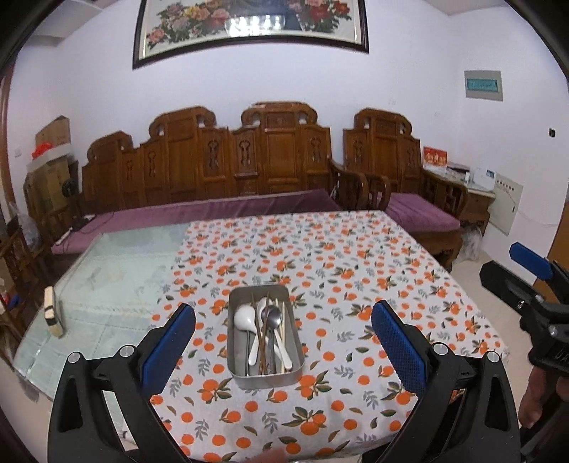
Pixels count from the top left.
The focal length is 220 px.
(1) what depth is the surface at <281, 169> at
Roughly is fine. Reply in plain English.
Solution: Measured from the camera, the surface at <281, 169> is 1.4 m away.
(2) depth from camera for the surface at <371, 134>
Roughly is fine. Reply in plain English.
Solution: As far as I can tell, the surface at <371, 134> is 1.4 m from the camera.
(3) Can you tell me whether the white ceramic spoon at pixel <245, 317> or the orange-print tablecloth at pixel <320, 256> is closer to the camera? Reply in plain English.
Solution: For the white ceramic spoon at pixel <245, 317> versus the orange-print tablecloth at pixel <320, 256>, closer to the camera is the white ceramic spoon.
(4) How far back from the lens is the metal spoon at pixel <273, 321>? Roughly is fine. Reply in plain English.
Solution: The camera is separated from the metal spoon at pixel <273, 321> by 0.4 m.
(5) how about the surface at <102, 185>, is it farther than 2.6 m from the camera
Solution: No
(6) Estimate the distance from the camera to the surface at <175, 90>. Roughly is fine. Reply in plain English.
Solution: The range from the camera to the surface at <175, 90> is 1.1 m.
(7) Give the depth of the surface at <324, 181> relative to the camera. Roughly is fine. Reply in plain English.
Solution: The distance between the lens and the surface at <324, 181> is 1.5 m.
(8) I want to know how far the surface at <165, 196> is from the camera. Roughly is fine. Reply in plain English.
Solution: The camera is separated from the surface at <165, 196> by 1.4 m.
